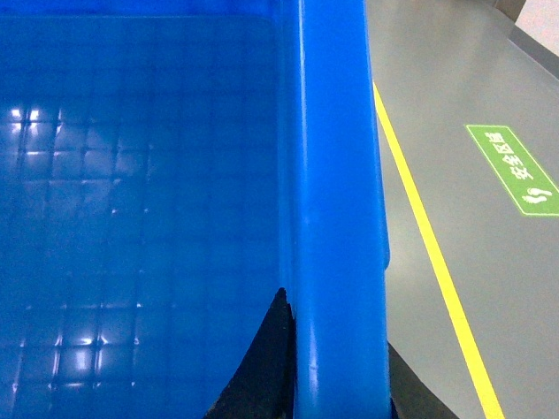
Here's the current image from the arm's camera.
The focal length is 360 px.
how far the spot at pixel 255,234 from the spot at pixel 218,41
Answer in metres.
about 0.146 m
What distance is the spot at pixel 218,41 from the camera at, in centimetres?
about 26.1 cm
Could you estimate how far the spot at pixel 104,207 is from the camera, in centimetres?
about 23.1 cm
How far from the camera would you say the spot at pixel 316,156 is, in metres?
about 0.071 m
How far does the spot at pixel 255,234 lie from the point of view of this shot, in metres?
about 0.228 m
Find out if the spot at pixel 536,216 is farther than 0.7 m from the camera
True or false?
true
